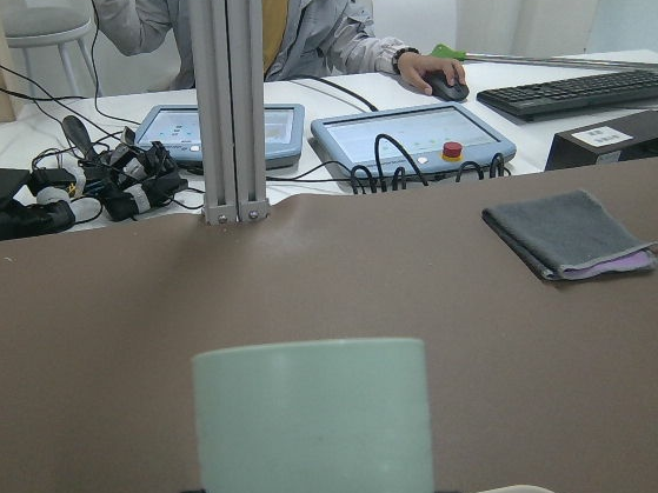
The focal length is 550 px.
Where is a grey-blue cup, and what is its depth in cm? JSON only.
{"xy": [321, 420], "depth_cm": 12.0}
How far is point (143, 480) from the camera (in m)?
0.34
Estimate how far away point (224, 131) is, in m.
0.53
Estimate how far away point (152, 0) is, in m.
1.34
